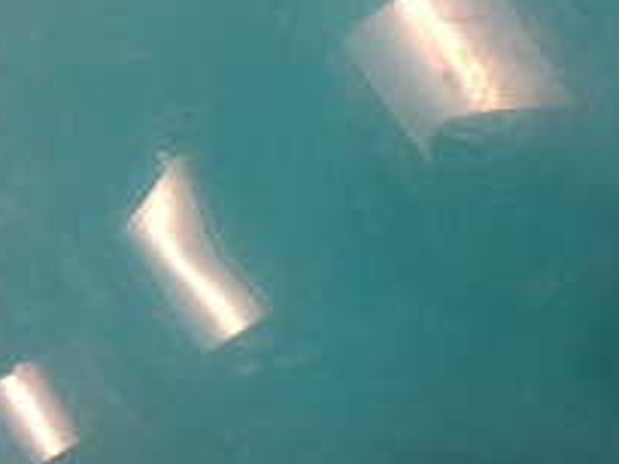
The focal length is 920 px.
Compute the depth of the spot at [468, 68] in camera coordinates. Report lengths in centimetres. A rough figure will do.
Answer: 8 cm
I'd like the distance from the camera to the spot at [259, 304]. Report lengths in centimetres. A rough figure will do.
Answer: 10 cm
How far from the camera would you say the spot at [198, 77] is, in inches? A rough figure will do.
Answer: 4 in
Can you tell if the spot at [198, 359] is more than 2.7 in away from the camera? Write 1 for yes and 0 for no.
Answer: 1
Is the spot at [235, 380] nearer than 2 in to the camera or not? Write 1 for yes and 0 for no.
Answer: 0
